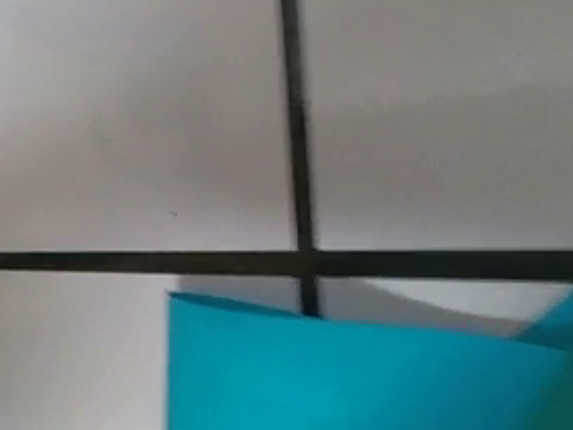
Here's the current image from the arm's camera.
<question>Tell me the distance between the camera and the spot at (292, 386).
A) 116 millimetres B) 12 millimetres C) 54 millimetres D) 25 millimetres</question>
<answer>A)</answer>
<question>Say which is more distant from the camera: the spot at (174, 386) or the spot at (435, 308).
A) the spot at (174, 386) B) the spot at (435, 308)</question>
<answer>A)</answer>
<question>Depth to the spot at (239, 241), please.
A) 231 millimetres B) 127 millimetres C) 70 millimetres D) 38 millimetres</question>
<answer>B)</answer>
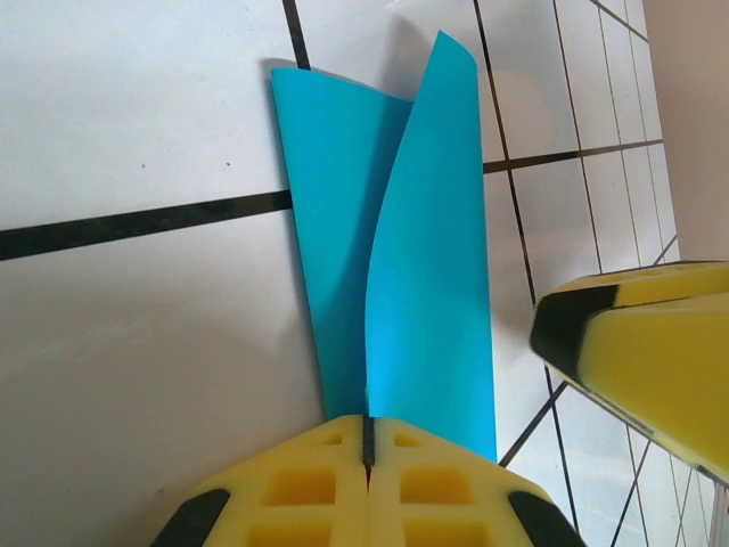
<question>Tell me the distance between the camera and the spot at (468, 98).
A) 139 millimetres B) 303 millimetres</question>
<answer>A)</answer>
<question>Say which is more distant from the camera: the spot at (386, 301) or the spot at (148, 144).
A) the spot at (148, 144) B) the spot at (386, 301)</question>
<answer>B)</answer>
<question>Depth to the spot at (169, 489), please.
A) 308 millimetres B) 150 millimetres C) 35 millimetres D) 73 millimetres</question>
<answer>D)</answer>
